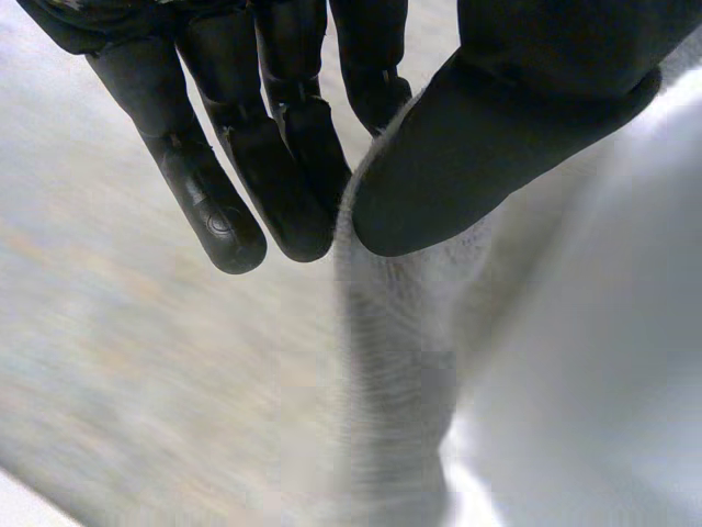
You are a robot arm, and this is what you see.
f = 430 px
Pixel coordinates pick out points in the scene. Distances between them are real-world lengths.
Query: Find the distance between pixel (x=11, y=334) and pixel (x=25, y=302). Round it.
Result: Best guess: 4 cm.
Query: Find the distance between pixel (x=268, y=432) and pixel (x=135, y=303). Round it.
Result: Best guess: 24 cm.
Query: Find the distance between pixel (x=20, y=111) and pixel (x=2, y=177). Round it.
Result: Best guess: 9 cm.
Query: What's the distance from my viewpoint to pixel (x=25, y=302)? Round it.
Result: Somewhere near 54 cm.
